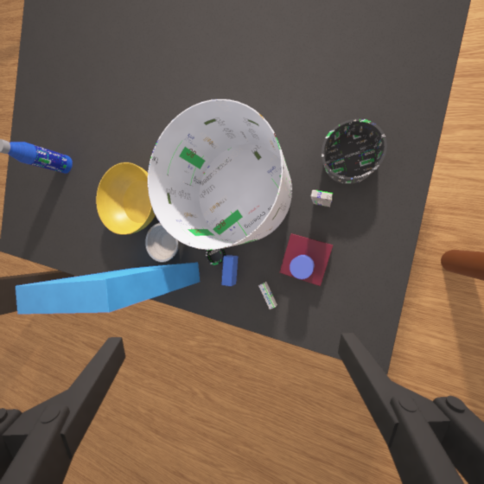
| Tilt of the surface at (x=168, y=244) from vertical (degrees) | 89 |
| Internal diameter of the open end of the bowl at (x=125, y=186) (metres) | 0.162 |
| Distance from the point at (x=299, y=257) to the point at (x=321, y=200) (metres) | 0.106 |
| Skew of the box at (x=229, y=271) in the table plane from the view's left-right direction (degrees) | 86 |
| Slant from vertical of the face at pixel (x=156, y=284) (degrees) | 0 |
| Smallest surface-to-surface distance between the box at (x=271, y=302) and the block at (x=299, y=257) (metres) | 0.040 |
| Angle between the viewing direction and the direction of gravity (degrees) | 19 |
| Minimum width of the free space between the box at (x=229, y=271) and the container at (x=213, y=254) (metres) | 0.007 |
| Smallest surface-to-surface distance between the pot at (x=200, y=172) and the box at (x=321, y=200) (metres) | 0.039 |
